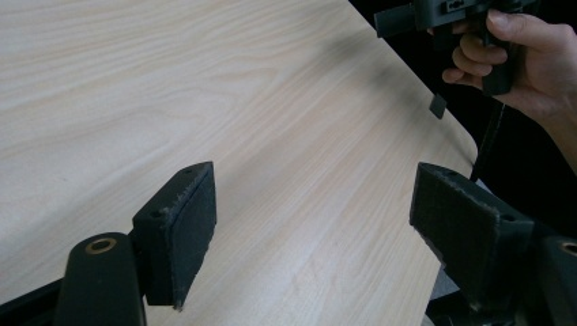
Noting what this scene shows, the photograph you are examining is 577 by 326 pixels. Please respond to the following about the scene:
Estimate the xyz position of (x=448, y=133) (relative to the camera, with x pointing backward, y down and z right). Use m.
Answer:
(-0.377, -0.038, 0.205)

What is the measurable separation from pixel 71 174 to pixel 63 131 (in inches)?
1.10

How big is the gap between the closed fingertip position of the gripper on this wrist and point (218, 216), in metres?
0.099

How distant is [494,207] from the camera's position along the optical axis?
0.224ft

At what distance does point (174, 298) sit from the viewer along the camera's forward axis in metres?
0.069

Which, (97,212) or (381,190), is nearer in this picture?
(97,212)

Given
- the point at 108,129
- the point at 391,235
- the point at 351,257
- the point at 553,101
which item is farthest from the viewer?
the point at 553,101

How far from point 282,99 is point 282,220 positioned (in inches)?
4.38

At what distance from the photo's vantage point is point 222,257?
0.594 feet

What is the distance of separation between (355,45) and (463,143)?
0.190 metres

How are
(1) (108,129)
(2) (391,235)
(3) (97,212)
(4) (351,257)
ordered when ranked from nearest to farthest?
(3) (97,212) < (1) (108,129) < (4) (351,257) < (2) (391,235)

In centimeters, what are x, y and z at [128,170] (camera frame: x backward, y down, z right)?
(-17.7, 0.4, -9.6)

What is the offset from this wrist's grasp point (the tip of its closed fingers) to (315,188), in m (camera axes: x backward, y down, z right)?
(-0.125, 0.013, 0.012)

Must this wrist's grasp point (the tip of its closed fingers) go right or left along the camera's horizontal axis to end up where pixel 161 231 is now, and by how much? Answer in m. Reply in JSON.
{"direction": "left", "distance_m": 0.038}

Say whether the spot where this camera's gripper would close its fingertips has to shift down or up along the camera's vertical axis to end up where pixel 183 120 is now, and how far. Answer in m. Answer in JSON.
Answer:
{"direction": "up", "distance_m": 0.038}

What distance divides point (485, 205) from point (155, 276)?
0.258 feet

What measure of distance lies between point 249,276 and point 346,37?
30.5 cm

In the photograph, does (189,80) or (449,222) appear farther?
(189,80)

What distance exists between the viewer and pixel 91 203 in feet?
0.528

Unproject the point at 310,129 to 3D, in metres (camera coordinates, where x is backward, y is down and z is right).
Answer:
(-0.265, -0.030, 0.020)

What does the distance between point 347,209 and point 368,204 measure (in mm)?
25

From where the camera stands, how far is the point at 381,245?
0.806 ft

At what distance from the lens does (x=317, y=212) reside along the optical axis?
0.229 meters

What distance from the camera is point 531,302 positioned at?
0.205 feet

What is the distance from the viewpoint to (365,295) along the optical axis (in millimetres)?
218

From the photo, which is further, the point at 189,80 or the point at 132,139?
the point at 189,80

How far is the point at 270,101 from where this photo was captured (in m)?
0.257
